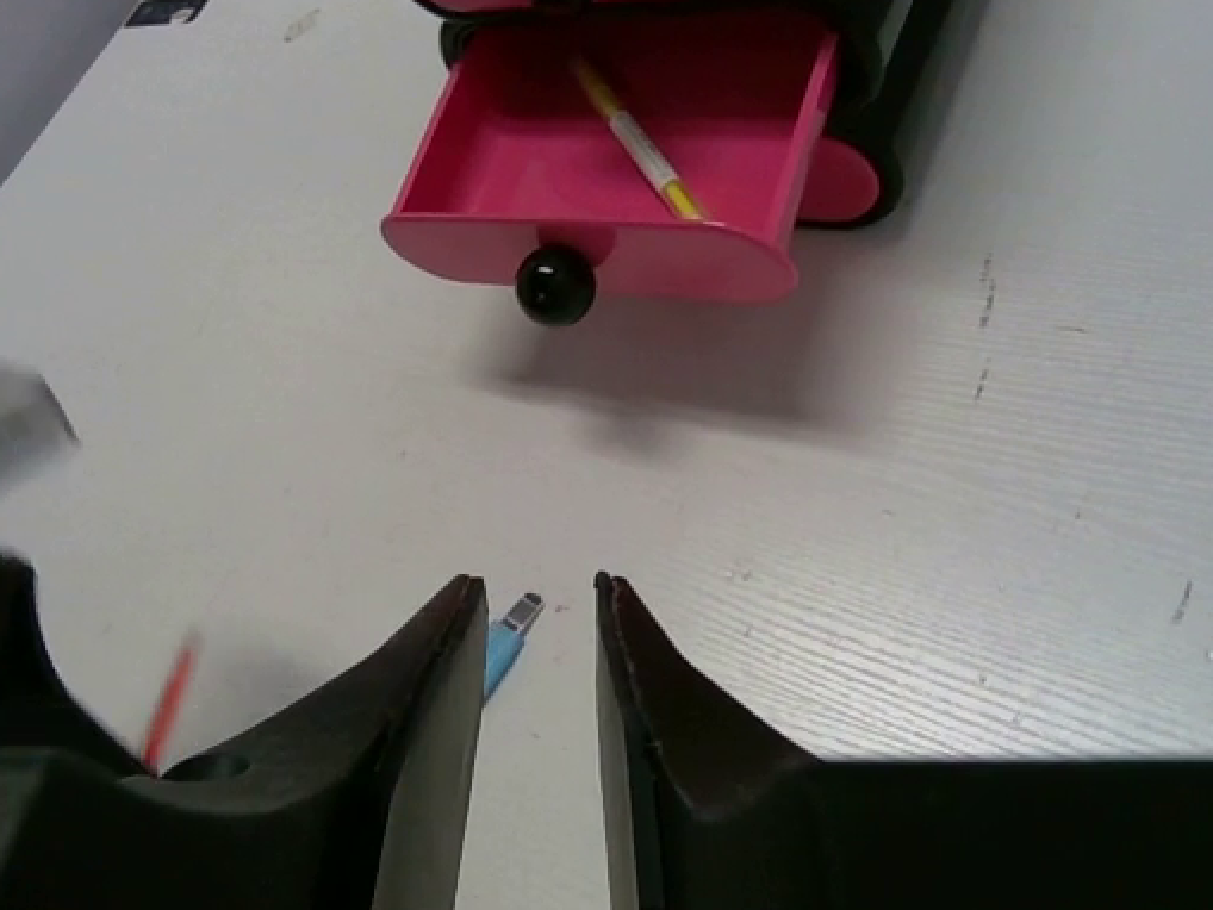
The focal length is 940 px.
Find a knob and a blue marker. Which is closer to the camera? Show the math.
Knob: at (556, 282), depth ≈ 34.3 cm
Blue marker: at (508, 634), depth ≈ 38.3 cm
Compare the depths: 34.3 < 38.3
Closer to the camera: knob
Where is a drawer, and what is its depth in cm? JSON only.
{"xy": [518, 182], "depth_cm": 41.2}
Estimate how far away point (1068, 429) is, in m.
0.332
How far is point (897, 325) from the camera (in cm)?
38.1
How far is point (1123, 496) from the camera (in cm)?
31.4
